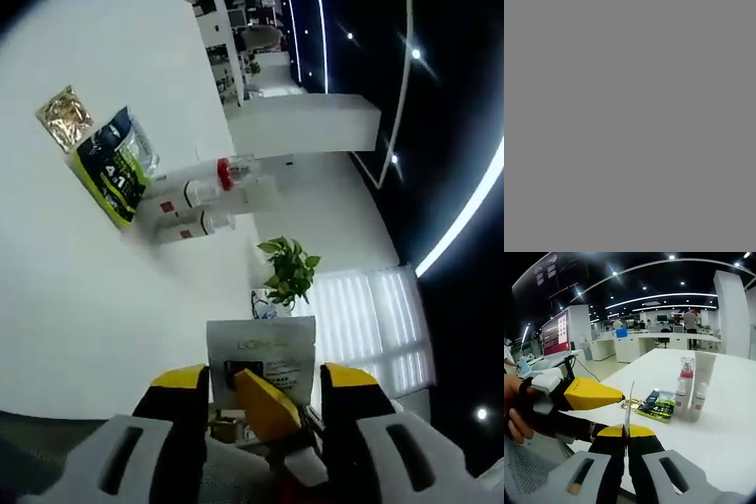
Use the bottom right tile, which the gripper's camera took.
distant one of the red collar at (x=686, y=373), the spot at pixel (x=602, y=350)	the spot at pixel (x=602, y=350)
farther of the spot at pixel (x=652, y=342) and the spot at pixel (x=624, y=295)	the spot at pixel (x=624, y=295)
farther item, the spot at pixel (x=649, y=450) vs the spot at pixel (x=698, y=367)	the spot at pixel (x=698, y=367)
